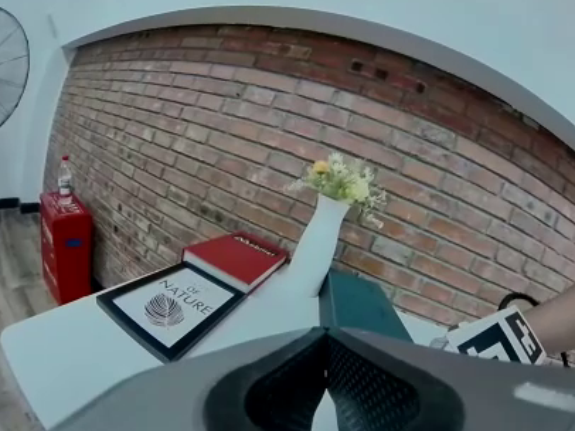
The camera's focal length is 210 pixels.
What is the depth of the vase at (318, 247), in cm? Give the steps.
Real span ≈ 8.2 cm
Opposite edges: (300, 241), (333, 253)
Span in pixels = √((333 − 300)² + (253 − 241)²) = 35 px
Distance from the camera = focal length × real span ÷ span in pixels = 210 × 8.2 ÷ 35 = 49.2 cm
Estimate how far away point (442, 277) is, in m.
0.561
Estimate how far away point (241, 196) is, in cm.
65.0
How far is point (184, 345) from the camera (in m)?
0.231
